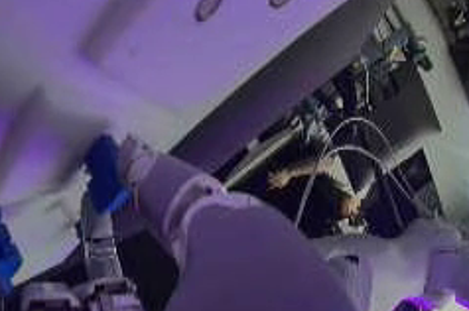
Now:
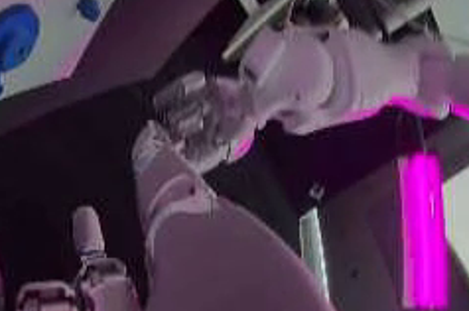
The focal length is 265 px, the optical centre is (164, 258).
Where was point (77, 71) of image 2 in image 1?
[69, 256]
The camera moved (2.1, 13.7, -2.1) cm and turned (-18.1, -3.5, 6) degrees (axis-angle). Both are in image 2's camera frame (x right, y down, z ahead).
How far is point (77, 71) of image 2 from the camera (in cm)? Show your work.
Match in image 1: (69, 256)
Lens distortion: too large to triangulate
Depth ~ 37.0 cm
